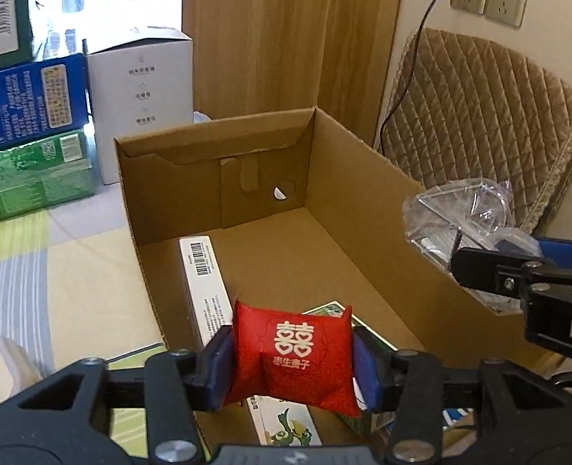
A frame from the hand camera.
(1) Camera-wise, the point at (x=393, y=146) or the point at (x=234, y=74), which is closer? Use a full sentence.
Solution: Comparing the point at (x=393, y=146) with the point at (x=234, y=74), the nearer to the camera is the point at (x=234, y=74).
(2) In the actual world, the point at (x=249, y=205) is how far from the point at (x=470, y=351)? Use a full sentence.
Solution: In the real scene, the point at (x=249, y=205) and the point at (x=470, y=351) are separated by 26.9 cm, point to point.
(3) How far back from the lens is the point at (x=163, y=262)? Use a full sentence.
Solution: Looking through the camera, the point at (x=163, y=262) is about 39.1 cm away.
